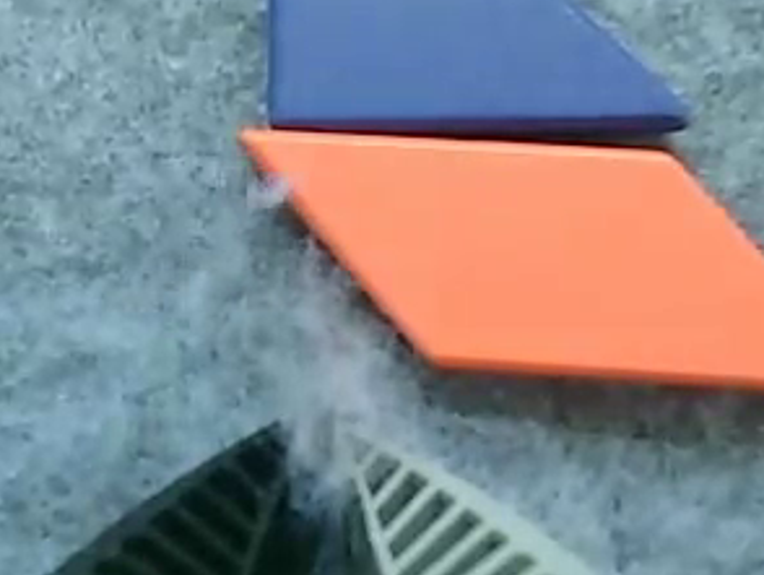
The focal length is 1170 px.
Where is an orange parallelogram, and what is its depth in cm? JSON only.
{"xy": [539, 261], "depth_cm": 12.5}
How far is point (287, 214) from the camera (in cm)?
13.7
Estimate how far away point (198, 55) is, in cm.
14.0
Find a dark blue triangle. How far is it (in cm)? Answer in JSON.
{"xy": [411, 16], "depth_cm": 13.0}
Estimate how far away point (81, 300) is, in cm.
13.7
